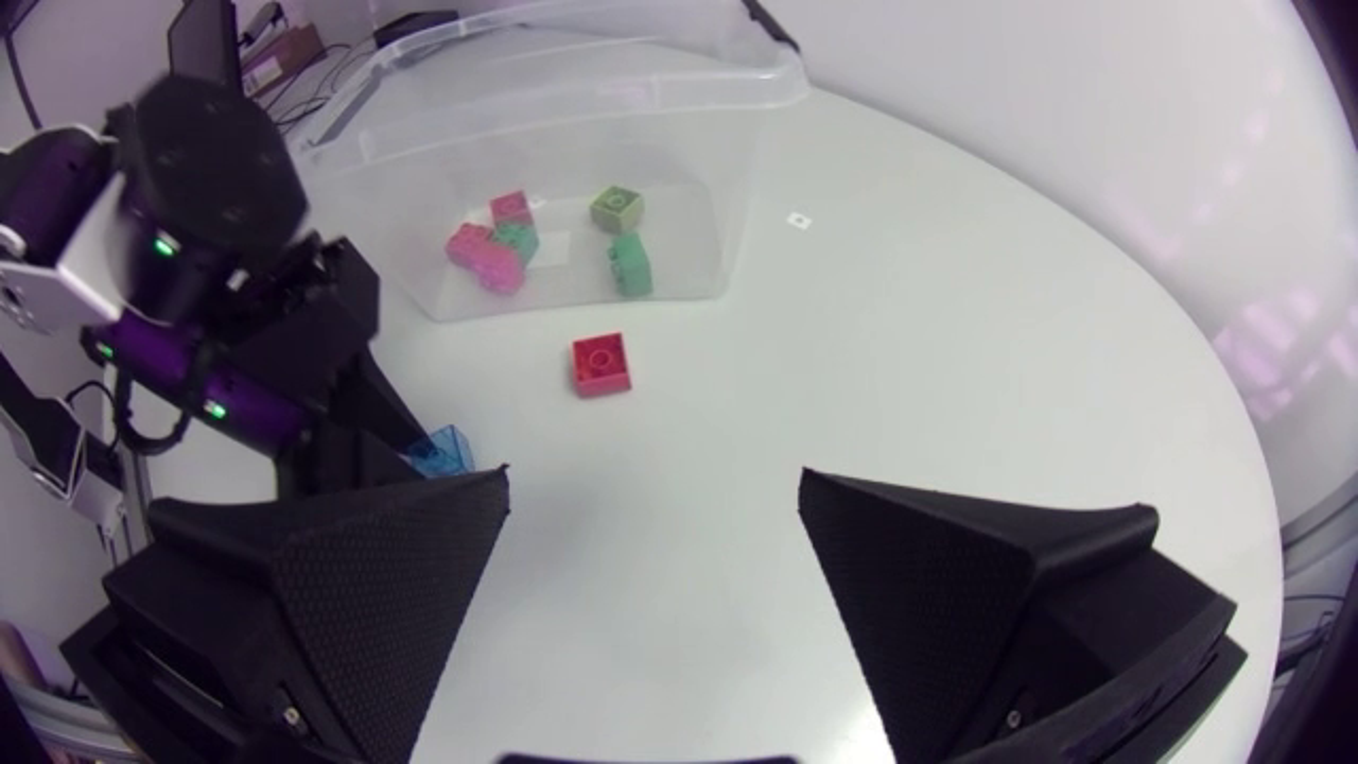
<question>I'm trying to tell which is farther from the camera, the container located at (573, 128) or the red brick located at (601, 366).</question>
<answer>The red brick</answer>
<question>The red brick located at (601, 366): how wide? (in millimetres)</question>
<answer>34mm</answer>
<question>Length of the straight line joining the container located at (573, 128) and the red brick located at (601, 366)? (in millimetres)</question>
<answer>141mm</answer>
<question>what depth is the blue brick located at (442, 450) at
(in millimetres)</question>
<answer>252mm</answer>
